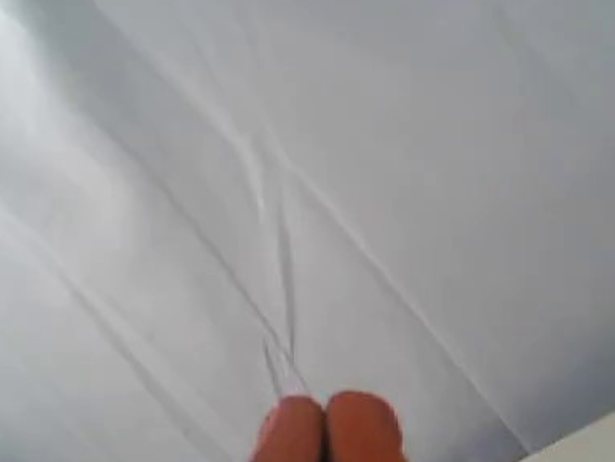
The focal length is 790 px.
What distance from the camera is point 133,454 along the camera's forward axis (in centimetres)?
93.6

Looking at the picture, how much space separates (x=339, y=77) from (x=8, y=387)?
565 millimetres

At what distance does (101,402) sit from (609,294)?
576mm

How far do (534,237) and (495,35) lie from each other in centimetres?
18.1

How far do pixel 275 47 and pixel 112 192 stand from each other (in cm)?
24.0

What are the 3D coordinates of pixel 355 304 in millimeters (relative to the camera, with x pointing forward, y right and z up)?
(784, 48, -74)

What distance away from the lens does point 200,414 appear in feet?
2.92

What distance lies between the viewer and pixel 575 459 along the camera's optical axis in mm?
662

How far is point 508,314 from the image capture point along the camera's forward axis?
2.414 ft

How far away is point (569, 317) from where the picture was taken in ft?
2.35

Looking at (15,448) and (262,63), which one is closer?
(262,63)

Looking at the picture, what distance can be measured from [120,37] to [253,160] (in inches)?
6.82

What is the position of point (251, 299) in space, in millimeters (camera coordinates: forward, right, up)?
(821, -58, -72)

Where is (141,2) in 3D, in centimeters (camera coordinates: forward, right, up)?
(75.3, -15.6, 21.5)

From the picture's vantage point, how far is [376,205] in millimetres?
744

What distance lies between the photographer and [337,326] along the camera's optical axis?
2.624 ft

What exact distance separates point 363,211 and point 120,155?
0.26 m

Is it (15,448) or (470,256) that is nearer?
(470,256)

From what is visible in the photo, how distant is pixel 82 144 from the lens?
82.3 centimetres

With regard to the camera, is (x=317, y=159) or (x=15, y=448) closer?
(x=317, y=159)

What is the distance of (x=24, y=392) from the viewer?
0.96 meters
